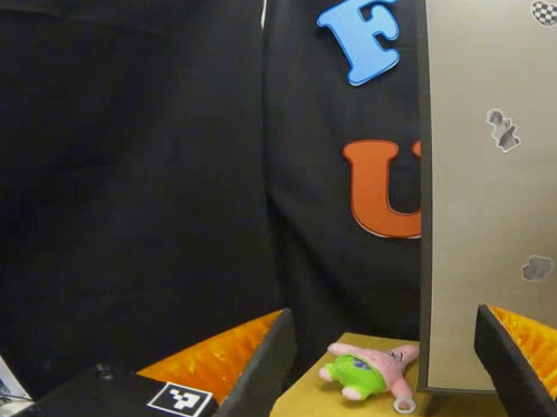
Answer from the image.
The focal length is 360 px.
Along the camera's viewing axis, the point at (x=365, y=294) is 104.4 centimeters out.
The estimated depth of the point at (x=390, y=22) from the camera is 83.4 centimeters.
In camera coordinates, the point at (x=251, y=183) has a depth of 102.8 centimeters.
By my estimate, the point at (x=226, y=303) is 99.3 centimeters from the camera.
The distance of the point at (x=251, y=183) from the point at (x=226, y=303) is about 39.7 centimeters.
In camera coordinates, the point at (x=119, y=45) has a depth of 71.4 centimeters.
The camera is separated from the point at (x=374, y=36) by 86.6 centimeters.
